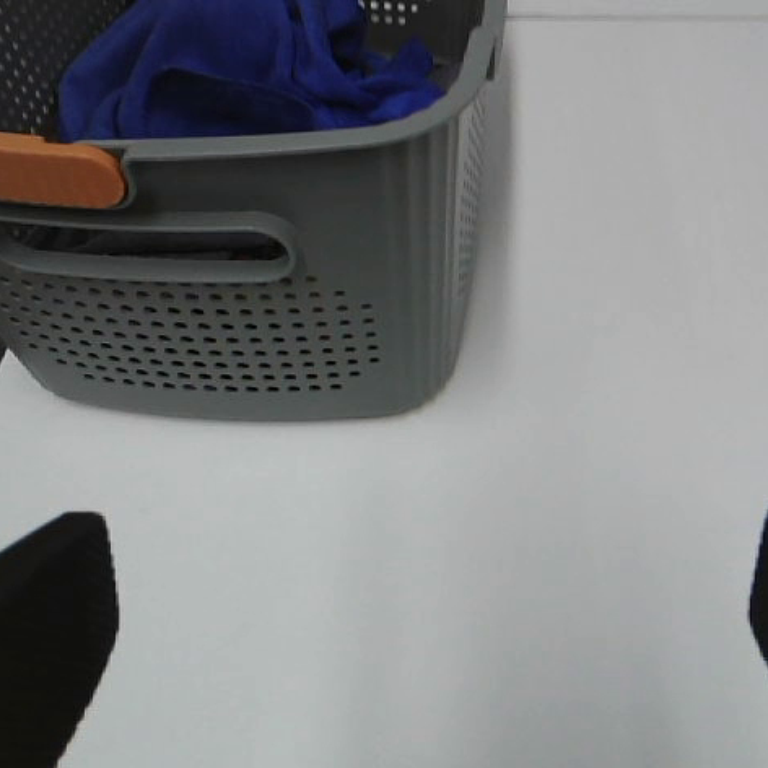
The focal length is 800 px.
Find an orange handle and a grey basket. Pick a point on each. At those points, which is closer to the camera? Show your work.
Orange handle: at (15, 170), depth ≈ 27.1 cm
Grey basket: at (243, 309), depth ≈ 34.4 cm
Comparison: 27.1 < 34.4
Closer to the camera: orange handle
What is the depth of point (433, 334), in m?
0.380
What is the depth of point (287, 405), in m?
0.406
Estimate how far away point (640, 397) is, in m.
0.428
